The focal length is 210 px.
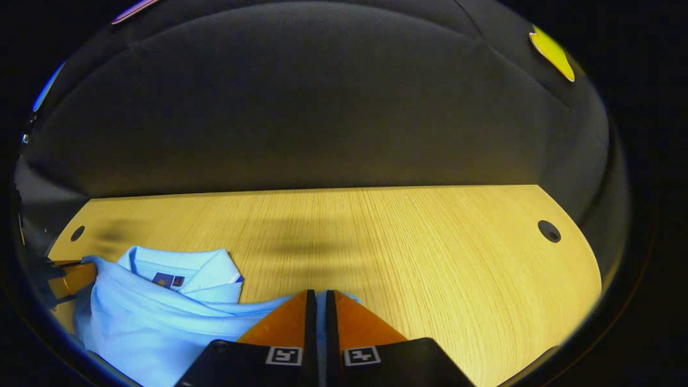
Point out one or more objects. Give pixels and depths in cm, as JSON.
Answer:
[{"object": "black cloth wall", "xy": [318, 124], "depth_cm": 18.8}]

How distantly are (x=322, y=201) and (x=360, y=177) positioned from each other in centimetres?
5.9

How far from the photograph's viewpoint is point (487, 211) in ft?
0.811

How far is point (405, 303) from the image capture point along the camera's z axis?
0.475 feet

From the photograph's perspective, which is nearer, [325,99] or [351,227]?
[325,99]

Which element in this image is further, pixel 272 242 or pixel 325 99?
pixel 272 242

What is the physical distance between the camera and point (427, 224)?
0.738 feet

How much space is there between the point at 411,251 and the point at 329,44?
225mm

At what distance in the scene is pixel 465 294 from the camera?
0.482 ft

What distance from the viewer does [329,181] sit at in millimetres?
258

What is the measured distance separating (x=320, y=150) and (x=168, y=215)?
23.2cm

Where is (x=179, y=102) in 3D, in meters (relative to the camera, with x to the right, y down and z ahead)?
(-0.154, -0.104, 0.134)

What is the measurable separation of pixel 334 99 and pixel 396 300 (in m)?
0.203

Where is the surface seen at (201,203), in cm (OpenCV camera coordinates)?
(-19.5, 1.5, 23.5)

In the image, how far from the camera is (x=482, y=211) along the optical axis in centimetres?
24.7

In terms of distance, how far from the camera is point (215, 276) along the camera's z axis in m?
0.147

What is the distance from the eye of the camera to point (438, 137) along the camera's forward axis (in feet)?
0.698
